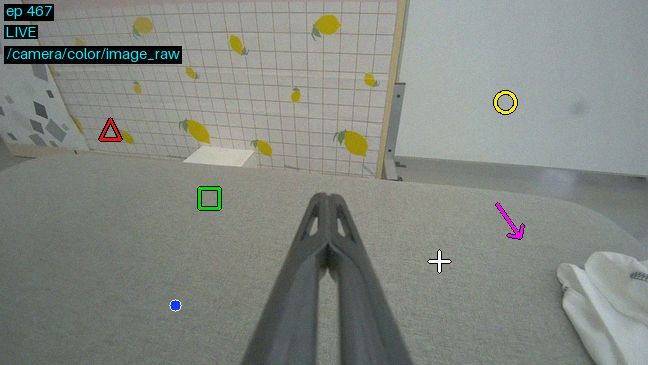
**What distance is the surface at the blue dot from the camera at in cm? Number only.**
22.9

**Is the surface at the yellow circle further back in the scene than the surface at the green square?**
yes

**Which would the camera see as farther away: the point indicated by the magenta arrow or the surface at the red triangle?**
surface at the red triangle

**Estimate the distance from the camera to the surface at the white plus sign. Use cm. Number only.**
27.8

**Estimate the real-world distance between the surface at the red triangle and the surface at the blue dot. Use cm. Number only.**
118.1

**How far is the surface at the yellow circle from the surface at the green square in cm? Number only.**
102.1

